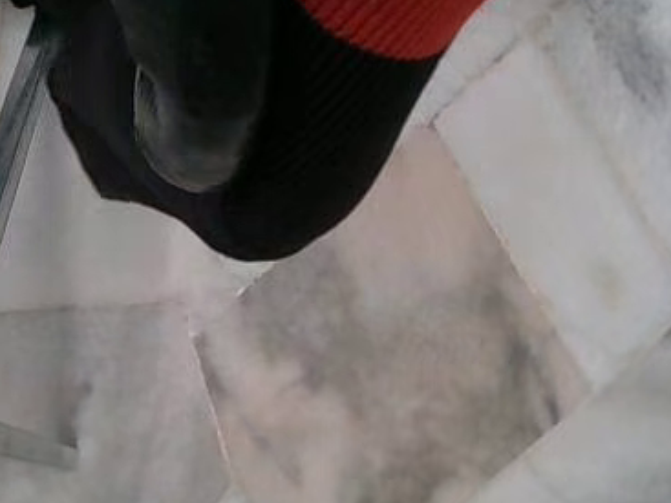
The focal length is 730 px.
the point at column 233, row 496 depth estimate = 684 millimetres
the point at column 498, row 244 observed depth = 669 millimetres
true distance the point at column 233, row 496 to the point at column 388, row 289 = 241 millimetres
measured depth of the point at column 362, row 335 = 671 millimetres
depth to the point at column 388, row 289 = 665 millimetres
